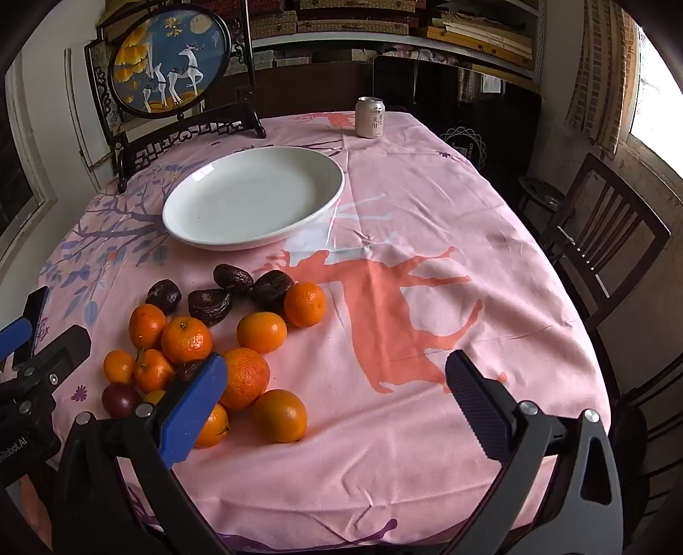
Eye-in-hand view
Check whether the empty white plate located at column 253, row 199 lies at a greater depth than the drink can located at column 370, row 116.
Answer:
nope
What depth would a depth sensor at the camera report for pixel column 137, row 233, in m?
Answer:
0.321
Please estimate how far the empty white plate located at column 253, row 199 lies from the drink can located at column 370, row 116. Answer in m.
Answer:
0.328
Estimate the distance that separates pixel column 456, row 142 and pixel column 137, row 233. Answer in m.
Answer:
1.359
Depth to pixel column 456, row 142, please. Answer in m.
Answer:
1.107
